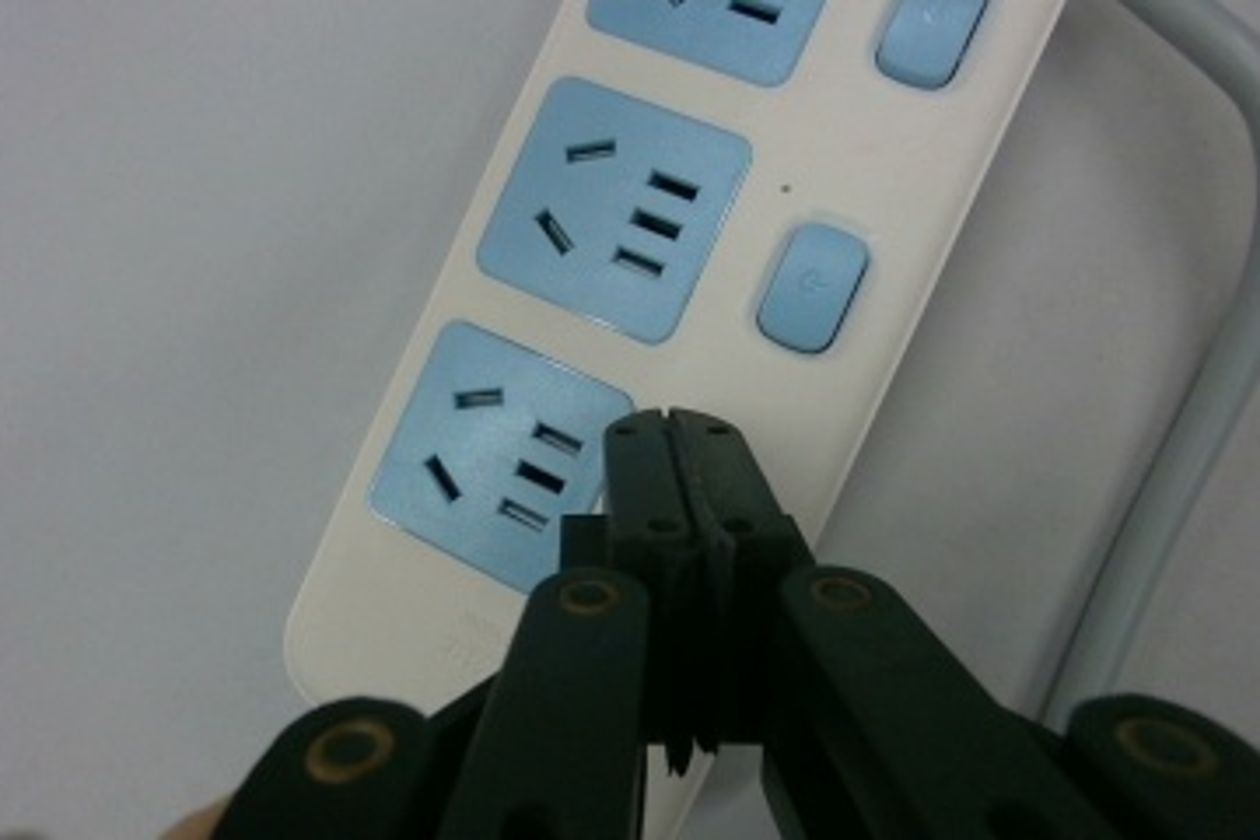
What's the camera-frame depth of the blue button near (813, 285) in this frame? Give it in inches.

4.3 inches

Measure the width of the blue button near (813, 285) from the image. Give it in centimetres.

1.1 centimetres

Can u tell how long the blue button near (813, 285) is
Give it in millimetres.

18 millimetres

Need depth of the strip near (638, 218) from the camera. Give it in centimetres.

11.6 centimetres

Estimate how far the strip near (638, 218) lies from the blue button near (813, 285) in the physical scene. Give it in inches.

1.1 inches

